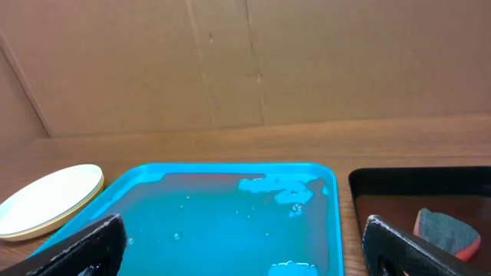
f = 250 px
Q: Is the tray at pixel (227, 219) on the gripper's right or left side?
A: left
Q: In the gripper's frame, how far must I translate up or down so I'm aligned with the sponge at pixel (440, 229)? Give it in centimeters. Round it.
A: down by 12 centimeters
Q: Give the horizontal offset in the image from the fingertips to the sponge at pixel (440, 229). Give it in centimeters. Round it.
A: right by 21 centimeters
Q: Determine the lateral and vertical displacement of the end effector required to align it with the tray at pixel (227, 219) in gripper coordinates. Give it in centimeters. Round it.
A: left by 2 centimeters, down by 19 centimeters
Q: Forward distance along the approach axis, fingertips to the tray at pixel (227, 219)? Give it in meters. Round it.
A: 0.21 meters
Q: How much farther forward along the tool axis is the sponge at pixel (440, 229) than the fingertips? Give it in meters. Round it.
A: 0.12 meters
